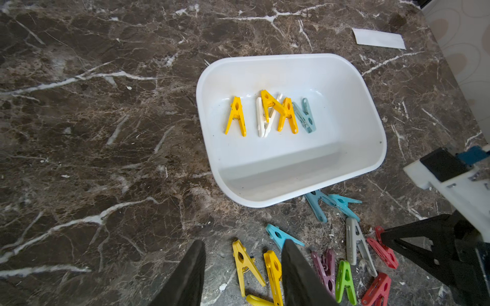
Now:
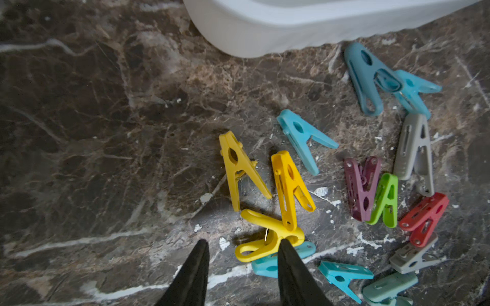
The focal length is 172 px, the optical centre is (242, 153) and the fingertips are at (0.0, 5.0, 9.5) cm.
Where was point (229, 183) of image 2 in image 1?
[238, 276]
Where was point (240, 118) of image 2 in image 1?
[243, 230]
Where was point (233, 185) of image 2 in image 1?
[241, 277]
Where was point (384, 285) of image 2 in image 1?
out of view
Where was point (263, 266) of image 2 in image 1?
out of view
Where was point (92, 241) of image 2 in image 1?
out of view
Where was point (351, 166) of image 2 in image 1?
[315, 257]
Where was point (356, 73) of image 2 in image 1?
[308, 198]
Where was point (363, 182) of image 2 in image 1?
[325, 269]
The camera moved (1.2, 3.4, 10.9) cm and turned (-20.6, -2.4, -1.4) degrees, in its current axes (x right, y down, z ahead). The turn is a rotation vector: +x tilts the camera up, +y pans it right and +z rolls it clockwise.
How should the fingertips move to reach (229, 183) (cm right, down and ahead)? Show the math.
Same point in image 1: (238, 276)
Lens distortion: small, but non-square pixels can throw off triangulation
Estimated depth ≈ 12.4 cm
Right of the camera = (x - centre x) · depth / focal length = (229 - 242) · 12.4 / 172 = -0.9 cm
Down from the camera = (y - centre y) · depth / focal length = (183 - 153) · 12.4 / 172 = 2.2 cm
From the fingertips = (right, down, depth) - fingertips = (-0.9, 2.2, 12.4) - (0.0, 5.0, 9.5) = (-0.9, -2.8, 2.9) cm
Between the fingers? no
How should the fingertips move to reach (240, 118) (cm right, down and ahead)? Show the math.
Same point in image 1: (243, 230)
Lens distortion: small, but non-square pixels can throw off triangulation
Estimated depth ≈ 13.2 cm
Right of the camera ≈ -0.2 cm
Down from the camera ≈ -2.5 cm
From the fingertips = (right, down, depth) - fingertips = (-0.2, -2.5, 13.2) - (0.0, 5.0, 9.5) = (-0.2, -7.5, 3.7) cm
Between the fingers? no
